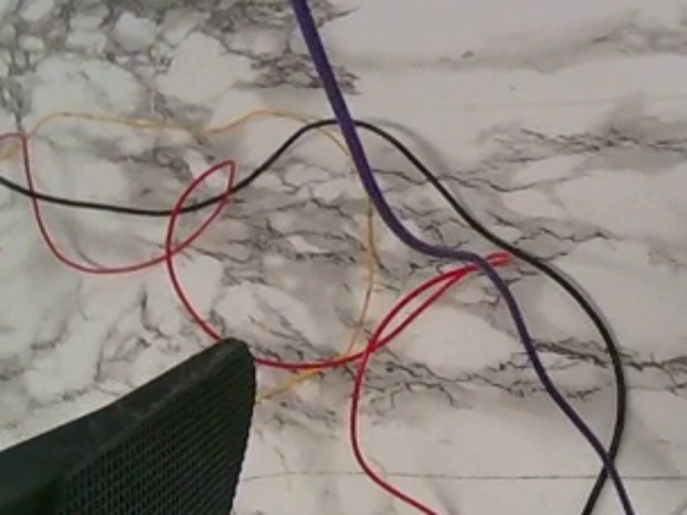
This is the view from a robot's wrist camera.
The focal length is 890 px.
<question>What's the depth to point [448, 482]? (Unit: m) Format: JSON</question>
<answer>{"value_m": 0.308}</answer>
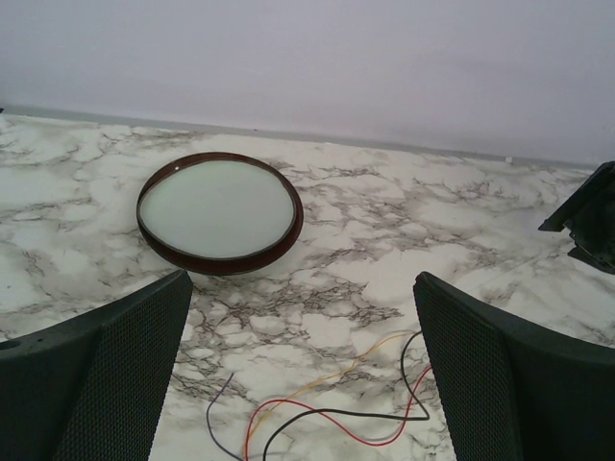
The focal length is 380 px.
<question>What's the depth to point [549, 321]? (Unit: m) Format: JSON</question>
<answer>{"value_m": 0.494}</answer>
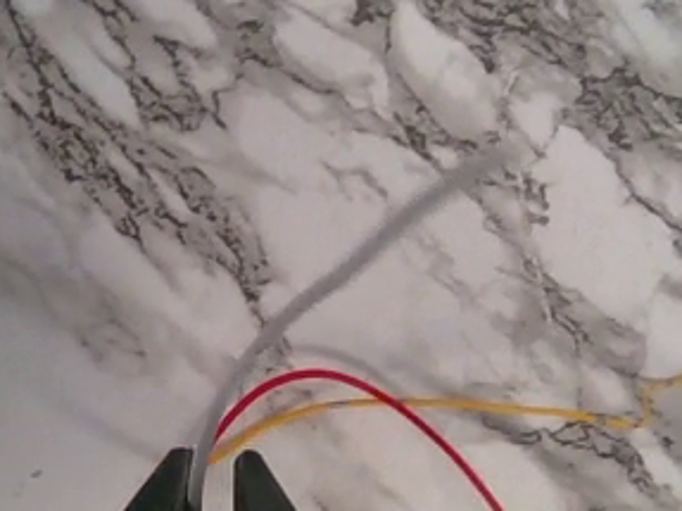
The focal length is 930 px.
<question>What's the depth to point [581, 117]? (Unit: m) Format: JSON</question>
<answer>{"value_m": 0.268}</answer>
